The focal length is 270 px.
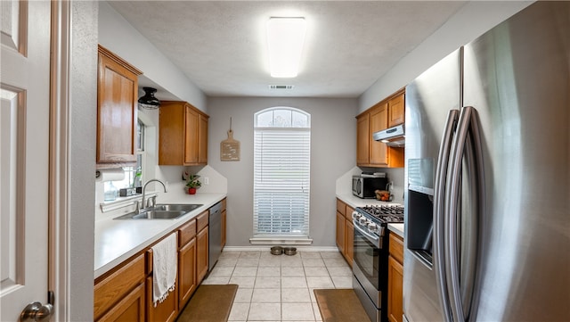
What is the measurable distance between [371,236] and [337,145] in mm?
2246

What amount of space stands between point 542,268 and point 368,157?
3181 millimetres

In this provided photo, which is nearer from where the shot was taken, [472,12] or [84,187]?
[84,187]

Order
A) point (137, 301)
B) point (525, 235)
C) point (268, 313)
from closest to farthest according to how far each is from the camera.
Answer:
point (525, 235), point (137, 301), point (268, 313)

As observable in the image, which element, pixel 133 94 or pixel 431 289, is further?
pixel 133 94

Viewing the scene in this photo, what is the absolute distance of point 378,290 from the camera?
7.22 ft

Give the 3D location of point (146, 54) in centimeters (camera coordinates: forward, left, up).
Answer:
(227, 117, 89)

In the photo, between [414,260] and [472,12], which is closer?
[414,260]

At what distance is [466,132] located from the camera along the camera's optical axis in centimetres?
80

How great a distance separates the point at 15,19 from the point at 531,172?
1442 mm

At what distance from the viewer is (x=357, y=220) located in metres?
2.75

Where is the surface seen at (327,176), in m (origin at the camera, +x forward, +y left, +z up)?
(4.38, -0.69, -0.25)

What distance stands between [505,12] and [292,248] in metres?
3.63

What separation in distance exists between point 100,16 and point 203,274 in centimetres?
255

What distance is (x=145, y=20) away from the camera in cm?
199

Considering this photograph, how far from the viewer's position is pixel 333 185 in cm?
438

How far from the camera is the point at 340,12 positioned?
1.86 metres

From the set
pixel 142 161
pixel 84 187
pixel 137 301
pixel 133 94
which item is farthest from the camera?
pixel 142 161

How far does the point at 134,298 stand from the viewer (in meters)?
1.58

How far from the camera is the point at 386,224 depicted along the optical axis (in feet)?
7.09

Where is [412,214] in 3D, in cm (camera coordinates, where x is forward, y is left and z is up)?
(127, -60, -25)

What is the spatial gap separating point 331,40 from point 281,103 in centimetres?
211

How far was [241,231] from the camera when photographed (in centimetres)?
433
